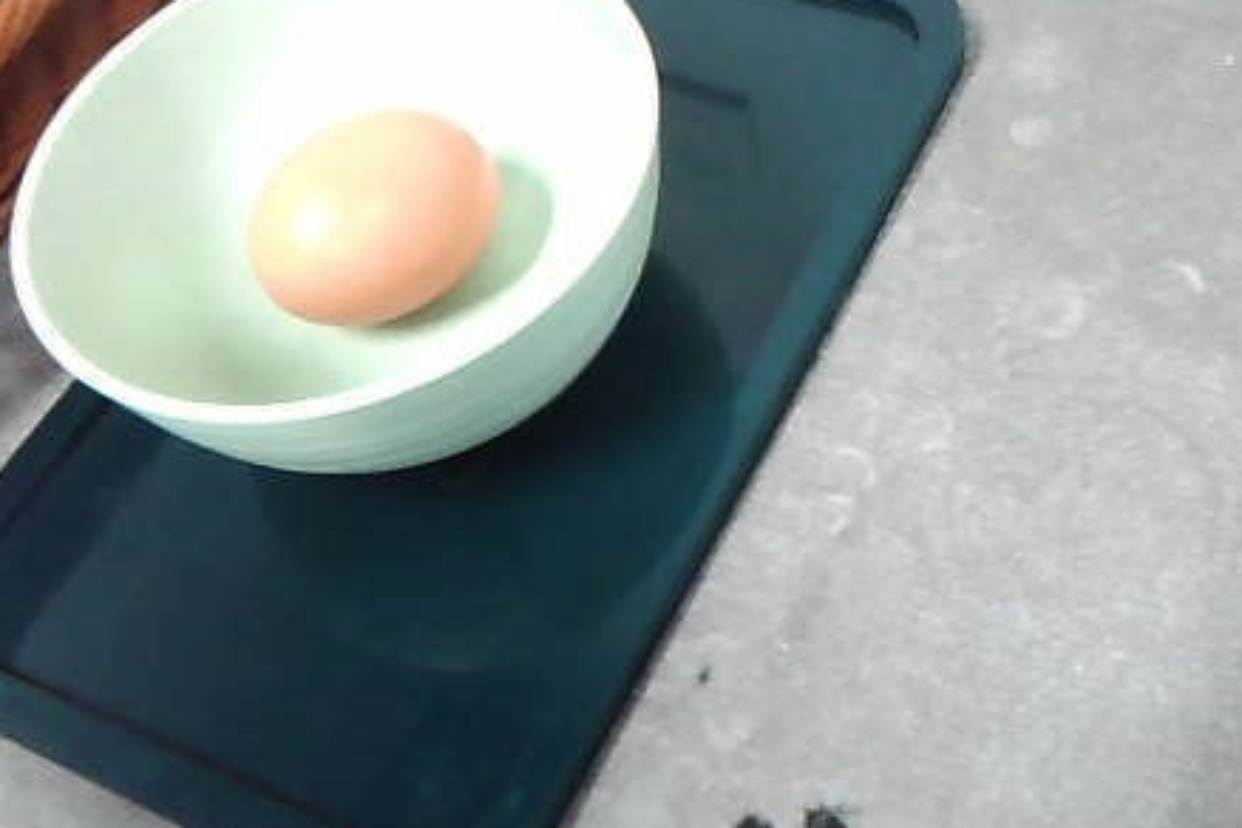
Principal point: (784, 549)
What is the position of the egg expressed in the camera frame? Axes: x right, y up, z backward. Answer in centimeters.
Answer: -9.0, 7.2, -28.0
